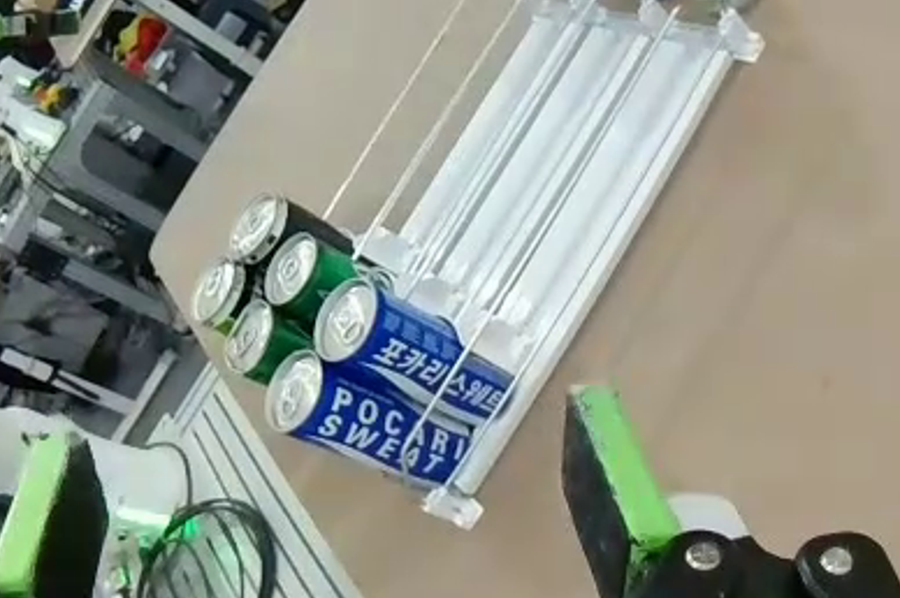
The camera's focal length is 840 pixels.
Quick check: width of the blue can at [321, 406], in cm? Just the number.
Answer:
4.4
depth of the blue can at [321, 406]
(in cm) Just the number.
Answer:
46.6
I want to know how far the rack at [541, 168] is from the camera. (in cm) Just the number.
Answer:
62.4
